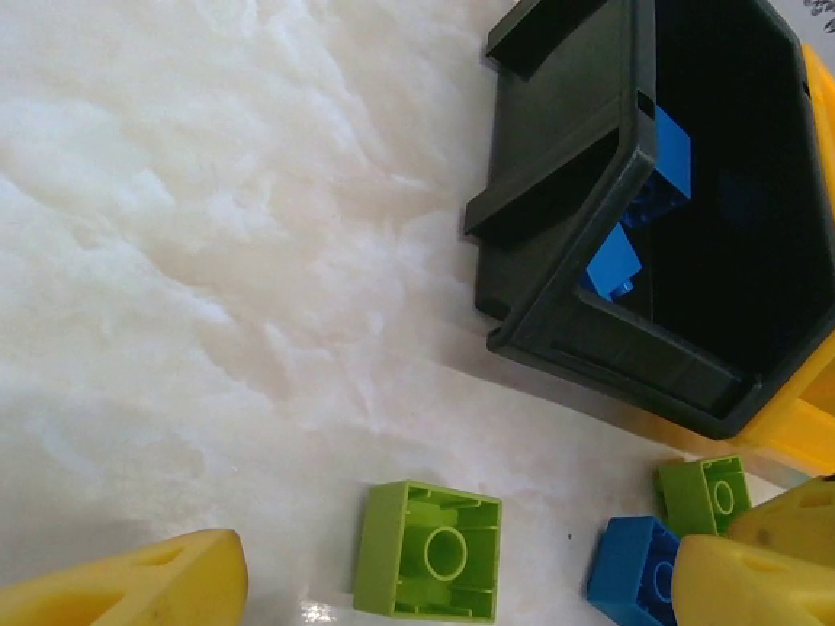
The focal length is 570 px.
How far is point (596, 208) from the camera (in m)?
0.152
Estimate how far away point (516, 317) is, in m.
0.165
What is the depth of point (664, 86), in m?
0.277
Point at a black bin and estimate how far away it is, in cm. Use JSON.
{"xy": [741, 291], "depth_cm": 23.4}
